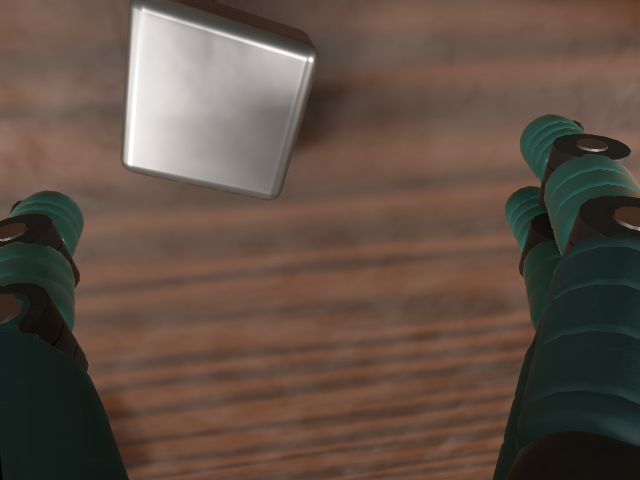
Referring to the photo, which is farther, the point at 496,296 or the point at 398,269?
the point at 496,296

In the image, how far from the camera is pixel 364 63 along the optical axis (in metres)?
0.258

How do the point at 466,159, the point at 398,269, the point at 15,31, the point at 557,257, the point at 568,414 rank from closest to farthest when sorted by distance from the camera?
the point at 568,414, the point at 557,257, the point at 15,31, the point at 466,159, the point at 398,269

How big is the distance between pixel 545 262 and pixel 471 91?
20.8 cm

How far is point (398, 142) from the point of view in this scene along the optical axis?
29.0 cm

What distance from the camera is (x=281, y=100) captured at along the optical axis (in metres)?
0.210

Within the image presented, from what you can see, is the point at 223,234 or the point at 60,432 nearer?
the point at 60,432

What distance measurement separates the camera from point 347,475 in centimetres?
54.7

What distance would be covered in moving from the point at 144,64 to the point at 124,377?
1.004 ft

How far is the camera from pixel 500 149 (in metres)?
0.303

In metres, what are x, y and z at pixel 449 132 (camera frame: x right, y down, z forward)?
(0.091, -0.075, 0.291)

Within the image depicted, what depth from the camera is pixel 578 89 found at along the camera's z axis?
284 mm

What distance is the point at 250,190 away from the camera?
0.776 ft

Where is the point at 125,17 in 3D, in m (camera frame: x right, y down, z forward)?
(-0.107, -0.123, 0.229)

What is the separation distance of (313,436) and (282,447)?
0.040 metres

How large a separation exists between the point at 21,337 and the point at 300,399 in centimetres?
40.3

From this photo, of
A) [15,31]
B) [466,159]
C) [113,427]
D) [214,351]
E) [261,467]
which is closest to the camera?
[15,31]

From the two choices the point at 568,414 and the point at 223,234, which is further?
the point at 223,234

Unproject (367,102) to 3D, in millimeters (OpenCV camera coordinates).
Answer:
(31, -90, 272)

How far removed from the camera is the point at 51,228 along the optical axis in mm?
103

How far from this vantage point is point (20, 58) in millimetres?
234

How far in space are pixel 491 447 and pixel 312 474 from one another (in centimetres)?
24.0
